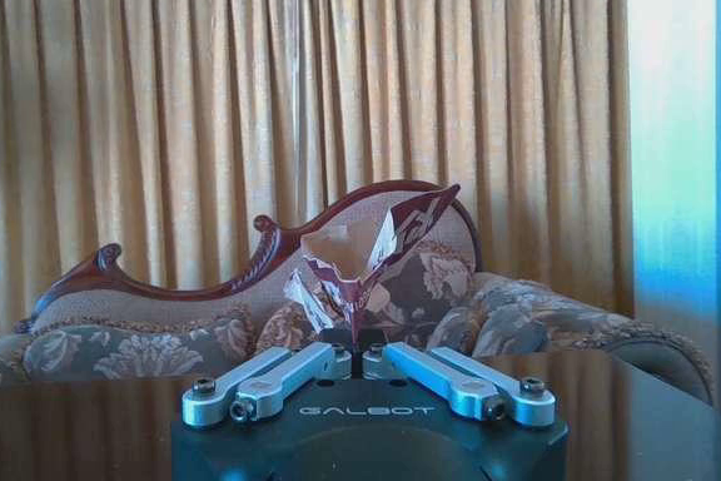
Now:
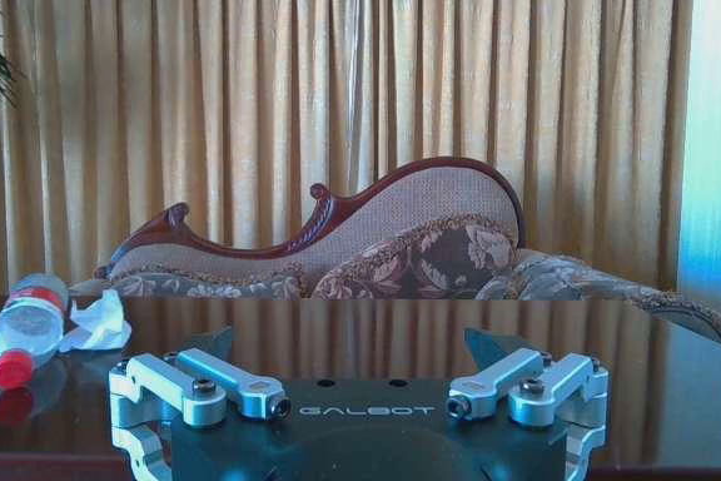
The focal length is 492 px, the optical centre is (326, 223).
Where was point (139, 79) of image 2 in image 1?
[65, 110]
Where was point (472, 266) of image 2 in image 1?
[429, 297]
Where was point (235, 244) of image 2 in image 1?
[178, 285]
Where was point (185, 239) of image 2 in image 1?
[118, 284]
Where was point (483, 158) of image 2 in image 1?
[435, 179]
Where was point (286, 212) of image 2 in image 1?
[232, 246]
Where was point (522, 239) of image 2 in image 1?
[479, 263]
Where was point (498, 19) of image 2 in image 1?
[441, 38]
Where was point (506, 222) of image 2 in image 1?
[462, 246]
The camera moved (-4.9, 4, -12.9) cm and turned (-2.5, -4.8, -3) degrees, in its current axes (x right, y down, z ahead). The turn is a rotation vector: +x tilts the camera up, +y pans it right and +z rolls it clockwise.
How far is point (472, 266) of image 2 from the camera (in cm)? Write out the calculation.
In image 1: (429, 297)
Lens distortion: small
Without the rotation = (429, 297) rotated by (2.5, 4.8, 3) degrees = (469, 283)
Shift in y = 283 − 266 = 17 px
Pixels from centre = 283 − 223 = 60 px
Depth = (focal length × move down − pixels from centre × move ahead) ÷ shift = (492 × 4 − 60 × (-12.9)) ÷ 17 = (1968 − (-774)) ÷ 17 = 2742 ÷ 17 = 161.3 cm
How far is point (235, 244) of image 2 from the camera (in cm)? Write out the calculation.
In image 1: (178, 285)
Lens distortion: small
Without the rotation = (178, 285) rotated by (2.5, 4.8, 3) degrees = (220, 256)
Shift in x = 220 − 235 = -15 px
Pixels from centre = 220 − 326 = -106 px
Depth = (focal length × move right − pixels from centre × move ahead) ÷ shift = (492 × (-4.9) − (-106) × (-12.9)) ÷ (-15) = (-2410.8 − 1367.4) ÷ (-15) = -3778.2 ÷ (-15) = 251.9 cm
